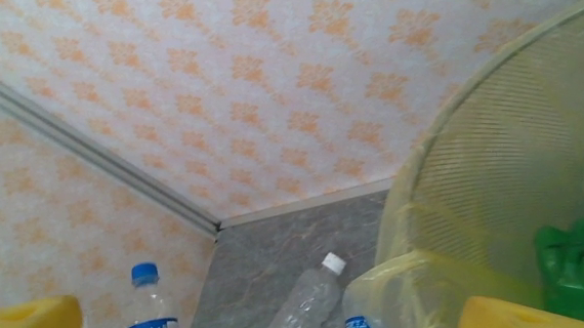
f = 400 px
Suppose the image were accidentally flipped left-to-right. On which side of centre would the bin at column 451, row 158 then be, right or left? Left
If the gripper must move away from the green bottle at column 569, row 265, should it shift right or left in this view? Left
